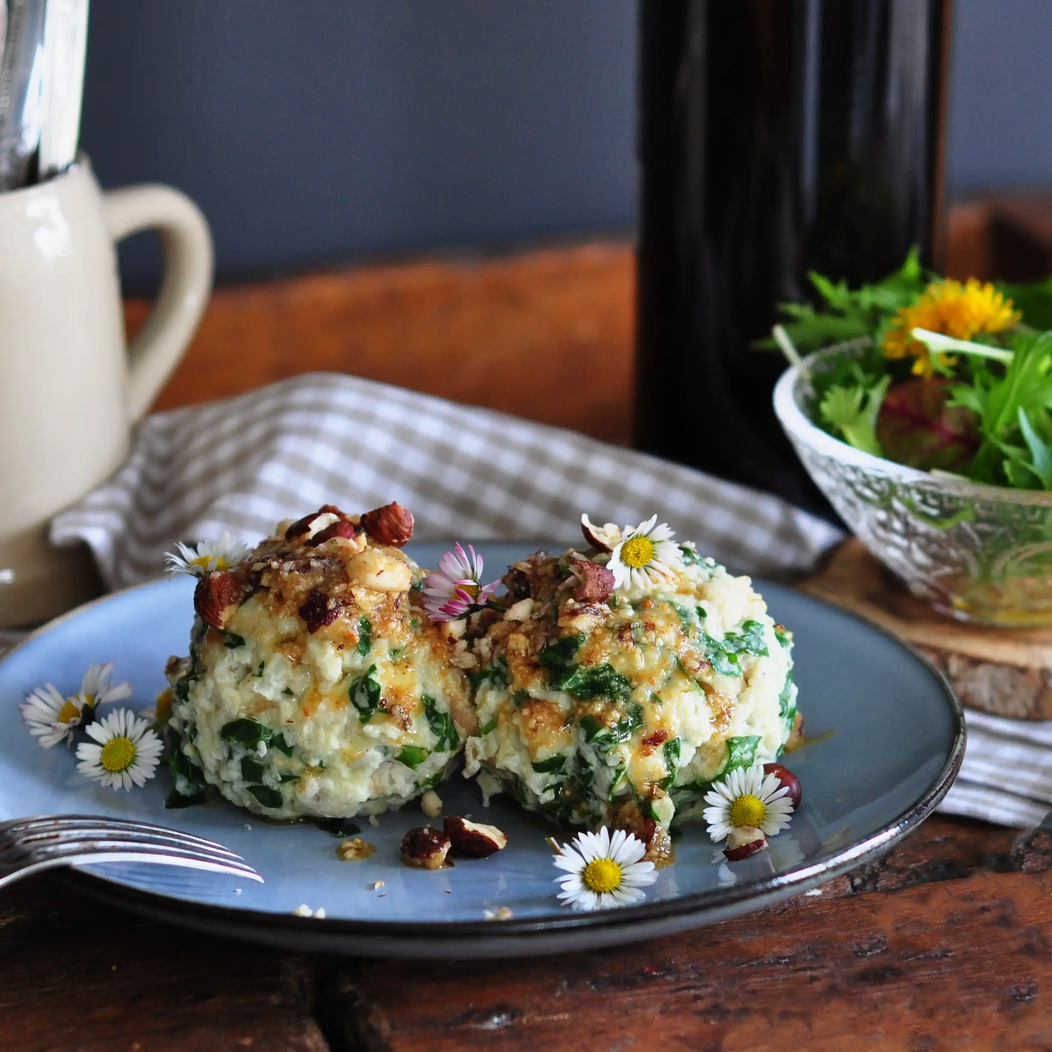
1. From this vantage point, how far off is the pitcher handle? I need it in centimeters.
68.6 cm.
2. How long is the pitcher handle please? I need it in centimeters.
I make the pitcher handle about 7.4 cm.
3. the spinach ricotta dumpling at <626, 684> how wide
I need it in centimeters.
Around 7.5 cm across.
